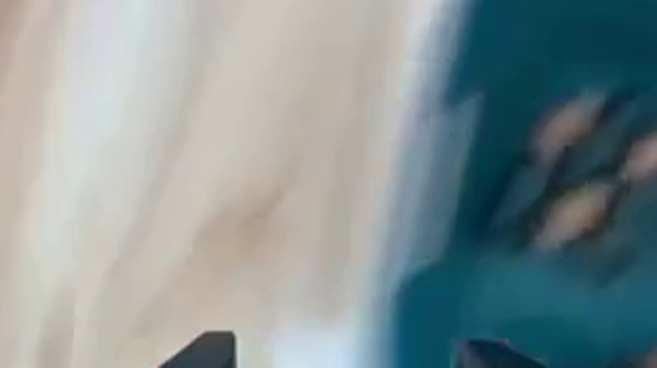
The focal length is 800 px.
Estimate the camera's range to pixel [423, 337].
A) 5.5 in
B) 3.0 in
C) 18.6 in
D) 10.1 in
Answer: D) 10.1 in
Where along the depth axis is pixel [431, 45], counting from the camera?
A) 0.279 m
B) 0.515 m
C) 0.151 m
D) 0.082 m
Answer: A) 0.279 m
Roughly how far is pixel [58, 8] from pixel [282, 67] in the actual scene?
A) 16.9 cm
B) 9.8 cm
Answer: B) 9.8 cm
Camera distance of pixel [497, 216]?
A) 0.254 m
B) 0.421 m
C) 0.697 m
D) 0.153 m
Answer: A) 0.254 m
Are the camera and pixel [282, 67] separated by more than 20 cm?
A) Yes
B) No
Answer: A) Yes
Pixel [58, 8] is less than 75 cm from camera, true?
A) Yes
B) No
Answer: A) Yes
